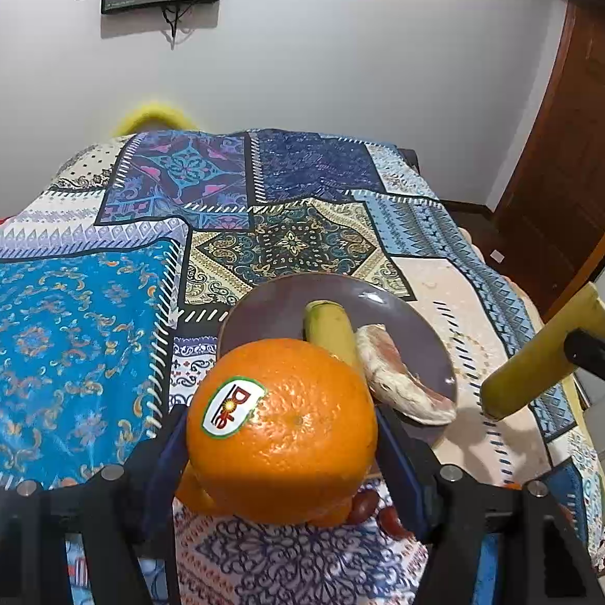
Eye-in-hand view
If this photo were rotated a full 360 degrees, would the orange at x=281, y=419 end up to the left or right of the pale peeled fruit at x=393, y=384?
Left
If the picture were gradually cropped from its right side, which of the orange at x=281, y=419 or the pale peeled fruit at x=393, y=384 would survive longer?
The orange
